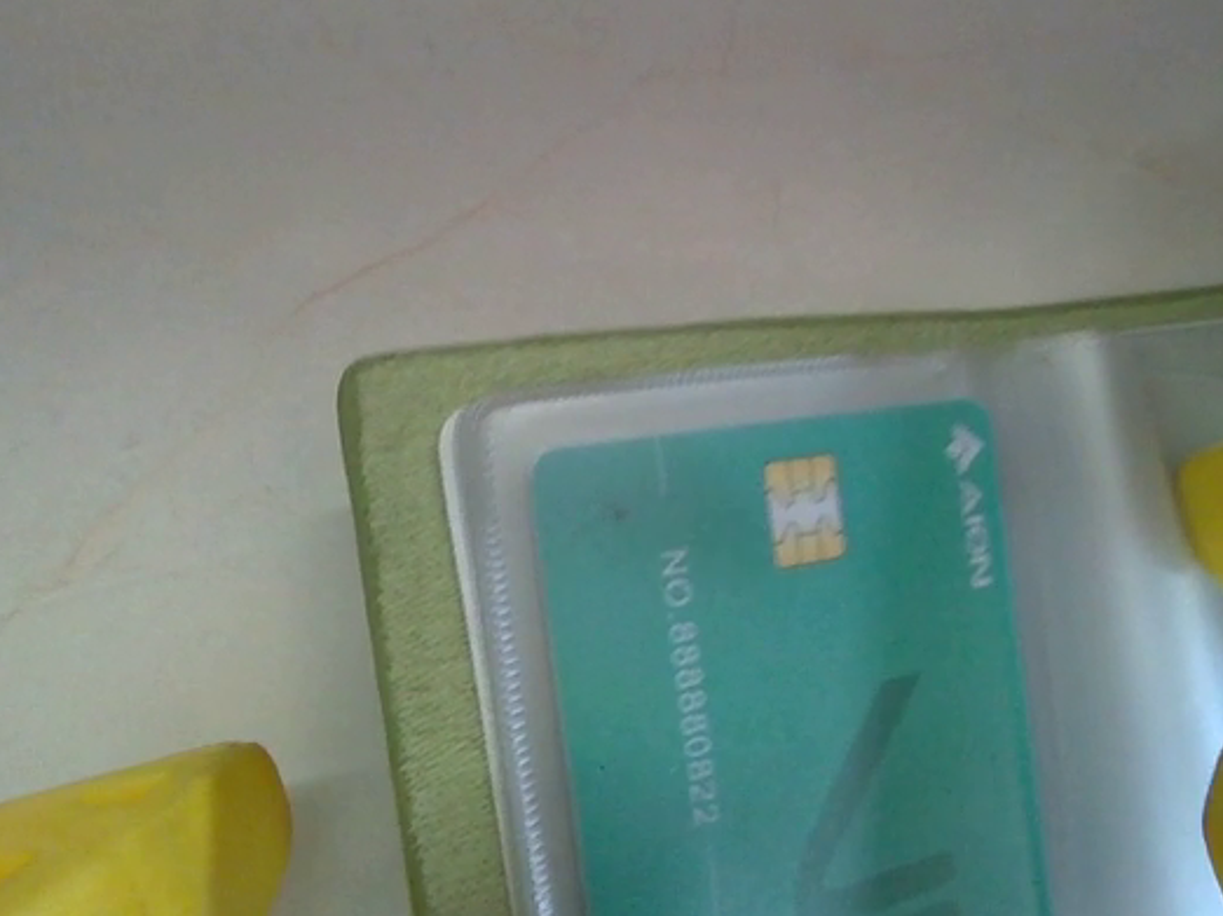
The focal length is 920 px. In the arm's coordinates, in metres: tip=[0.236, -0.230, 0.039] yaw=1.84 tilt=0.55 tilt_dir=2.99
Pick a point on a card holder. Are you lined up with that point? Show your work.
Card holder: at (397, 589)
Going straight down, the gripper lands at: (743, 788)
Error right in the picture ≈ -0.034 m
Error up in the picture ≈ 0.021 m
Picture right, in the arm's axes = (cos(yaw), sin(yaw)) = (cos(1.84), sin(1.84)) = (-0.266, 0.964)
Picture up, in the arm's axes = (-sin(yaw), cos(yaw)) = (-0.964, -0.266)
Move = error right · picture right + error up · picture up = -0.034 · (-0.266, 0.964) + 0.021 · (-0.964, -0.266) = (-0.011, -0.038) m
Target = tip + move = (0.236, -0.230) + (-0.011, -0.038) = (0.225, -0.268) m
Distance to move = √((-0.011)² + (-0.038)²) = 0.040 m
Lined up (within 0.02 m)? 0.040 ≥ 0.02, so no
